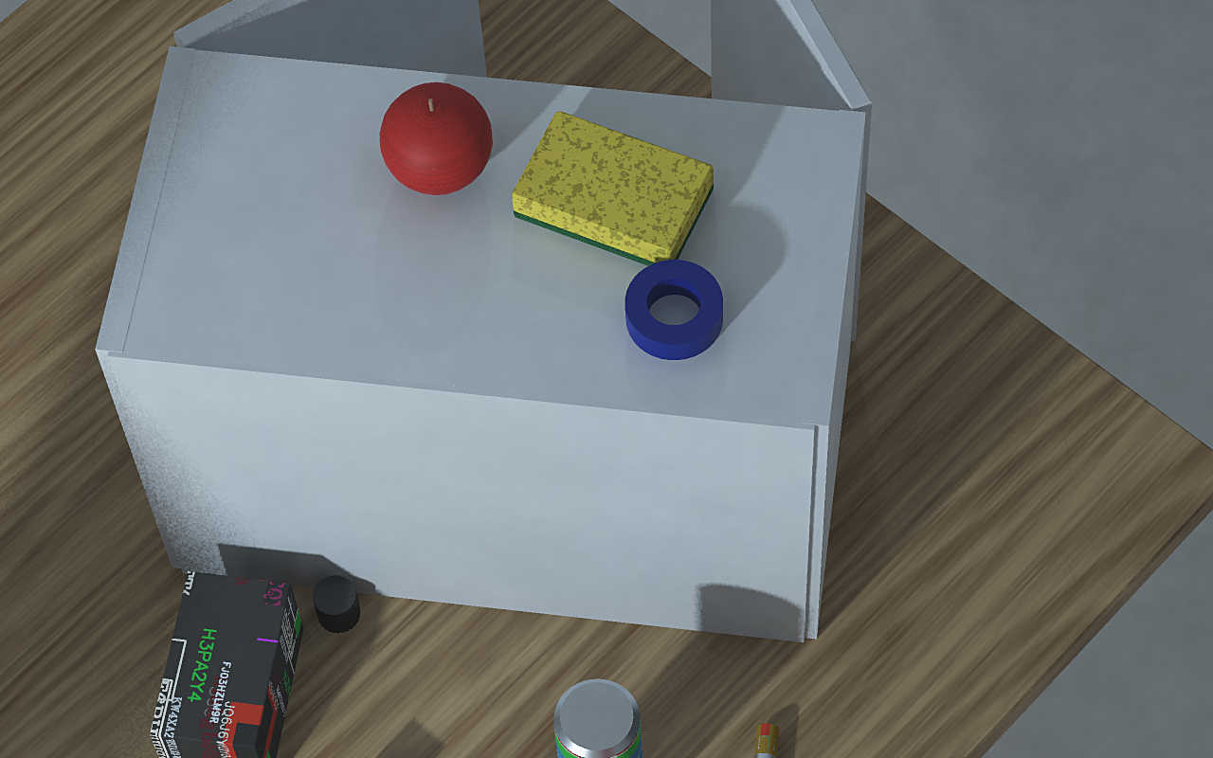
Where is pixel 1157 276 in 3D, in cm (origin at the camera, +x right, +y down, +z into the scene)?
(51.1, -9.5, 297.3)

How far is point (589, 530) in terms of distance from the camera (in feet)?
6.628

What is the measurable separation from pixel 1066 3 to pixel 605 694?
53.67 inches

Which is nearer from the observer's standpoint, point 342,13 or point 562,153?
point 562,153

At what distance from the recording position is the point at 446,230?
1938 mm

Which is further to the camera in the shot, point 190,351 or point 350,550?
point 350,550

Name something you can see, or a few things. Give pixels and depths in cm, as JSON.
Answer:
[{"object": "sponge", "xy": [612, 190], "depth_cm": 191.8}, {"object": "box", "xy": [227, 669], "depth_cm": 205.0}]

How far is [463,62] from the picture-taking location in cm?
220.9

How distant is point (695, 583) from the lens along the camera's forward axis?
6.783ft

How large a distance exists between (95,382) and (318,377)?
396 mm

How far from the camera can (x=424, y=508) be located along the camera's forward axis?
2.025 meters

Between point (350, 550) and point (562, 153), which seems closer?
point (562, 153)

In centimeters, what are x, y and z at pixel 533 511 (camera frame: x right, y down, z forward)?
(-4.6, 8.3, 200.8)

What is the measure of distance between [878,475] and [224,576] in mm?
450

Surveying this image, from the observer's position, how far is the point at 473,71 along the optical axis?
2.225 meters

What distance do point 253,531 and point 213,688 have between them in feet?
0.362

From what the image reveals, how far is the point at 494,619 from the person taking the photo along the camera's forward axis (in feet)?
7.024

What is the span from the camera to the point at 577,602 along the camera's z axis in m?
2.118
